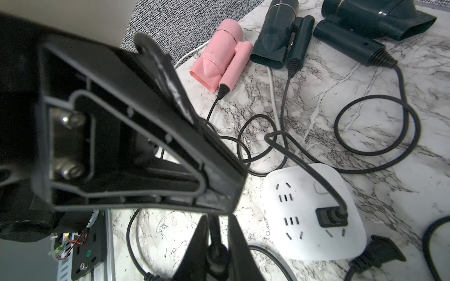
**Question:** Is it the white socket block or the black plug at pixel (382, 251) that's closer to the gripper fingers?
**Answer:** The white socket block

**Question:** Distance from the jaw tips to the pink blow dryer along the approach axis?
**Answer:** 32.0 centimeters

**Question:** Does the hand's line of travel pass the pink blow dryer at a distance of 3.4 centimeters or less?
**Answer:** No

